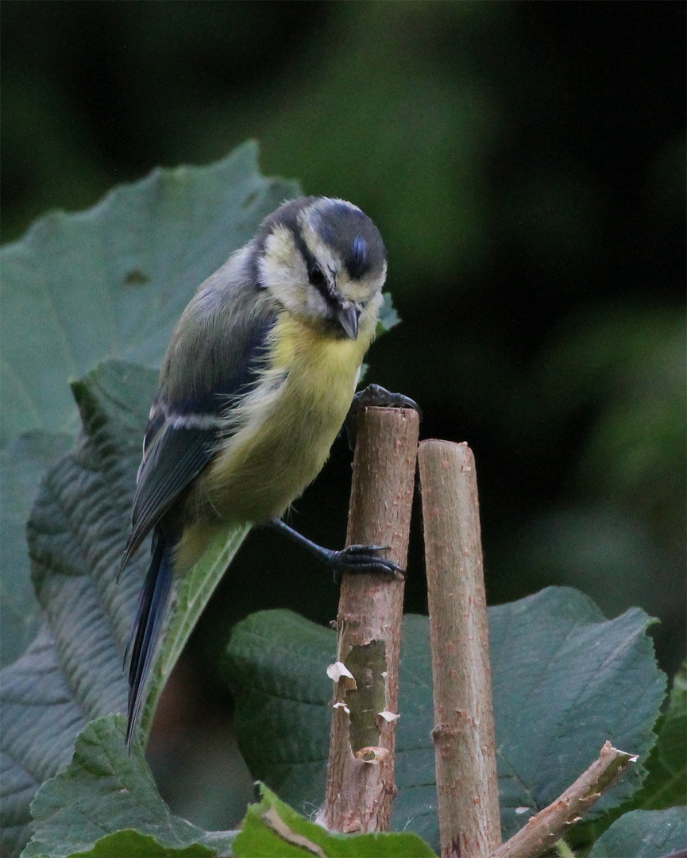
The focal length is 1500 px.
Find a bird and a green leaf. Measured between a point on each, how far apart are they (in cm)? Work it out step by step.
Bird: pixel (256, 398), depth: about 32.9 cm
Green leaf: pixel (530, 705), depth: about 26.6 cm
Gap across the image: about 7.6 cm
Depth gap = 32.9 - 26.6 = 6.3 cm
Distance = sqrt(gap across the image^2 + depth gap^2) = sqrt(7.6^2 + 6.3^2) = 9.9 cm
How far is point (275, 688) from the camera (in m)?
0.28
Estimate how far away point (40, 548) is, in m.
0.31
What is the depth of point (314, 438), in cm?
32.3
